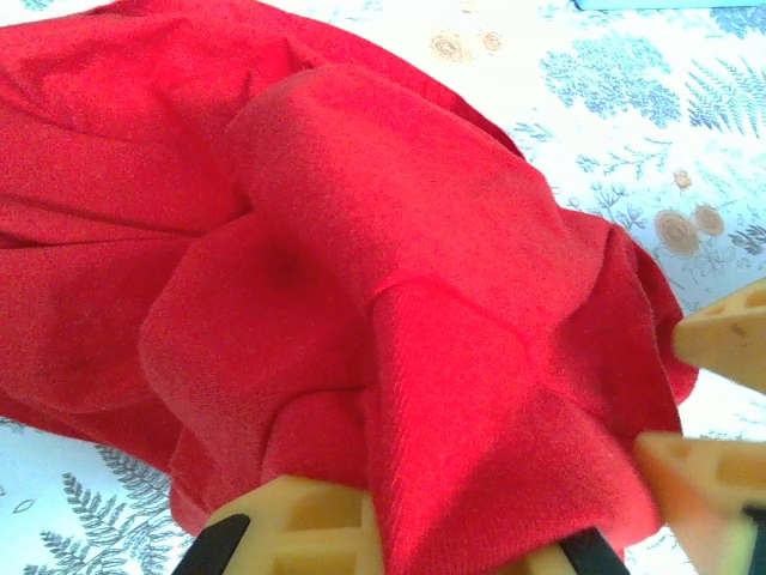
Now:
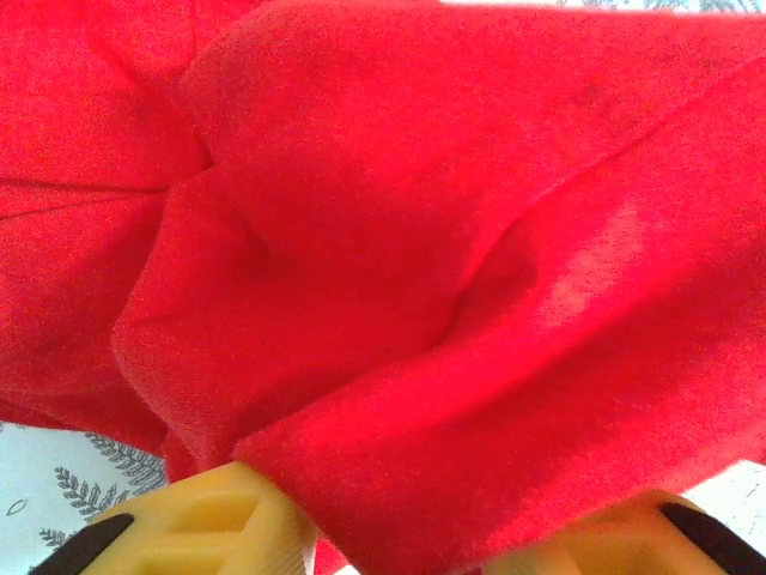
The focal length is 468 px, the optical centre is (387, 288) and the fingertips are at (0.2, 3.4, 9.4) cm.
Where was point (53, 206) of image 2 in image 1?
[99, 239]
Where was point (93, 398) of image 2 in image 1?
[110, 414]
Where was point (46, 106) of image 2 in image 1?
[108, 148]
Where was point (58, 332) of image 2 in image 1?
[87, 352]
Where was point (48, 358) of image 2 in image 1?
[76, 374]
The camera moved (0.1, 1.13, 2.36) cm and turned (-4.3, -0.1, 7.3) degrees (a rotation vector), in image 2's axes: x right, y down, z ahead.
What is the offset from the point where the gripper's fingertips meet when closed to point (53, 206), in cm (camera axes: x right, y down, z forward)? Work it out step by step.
In image 1: (99, 239)
Lens distortion: small
With the camera's turn undone = (99, 239) rotated by (4.3, 0.1, -7.3) degrees = (92, 241)
Disparity in x = 92 - 53 = 39 px
Pixels from centre = 92 - 387 = -295 px
Depth = (focal length * move right - pixels from centre * move ahead) / disparity = (468 * 0.1 - (-295) * 2.36) / 39 = (46.8 - (-696.2)) / 39 = 743 / 39 = 19.1 cm
Right of the camera ~ -13.8 cm
Down from the camera ~ -3.4 cm
From the fingertips = (right, down, depth) - fingertips = (-13.8, -3.4, 19.1) - (0.2, 3.4, 9.4) = (-14.0, -6.8, 9.7) cm
Between the fingers? no
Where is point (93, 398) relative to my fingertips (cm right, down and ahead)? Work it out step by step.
In image 1: (110, 414)
Lens distortion: small
With the camera's turn undone = (110, 414) rotated by (4.3, 0.1, -7.3) degrees = (132, 410)
Disparity in x = 132 - 93 = 39 px
Pixels from centre = 132 - 387 = -255 px
Depth = (focal length * move right - pixels from centre * move ahead) / disparity = (468 * 0.1 - (-255) * 2.36) / 39 = (46.8 - (-601.8)) / 39 = 648.6 / 39 = 16.6 cm
Right of the camera = (x - centre x) * depth / focal length = (93 - 387) * 16.6 / 468 = -10.4 cm
Down from the camera = (y - centre y) * depth / focal length = (398 - 288) * 16.6 / 468 = 3.9 cm
From the fingertips = (right, down, depth) - fingertips = (-10.4, 3.9, 16.6) - (0.2, 3.4, 9.4) = (-10.6, 0.5, 7.2) cm
Between the fingers? no
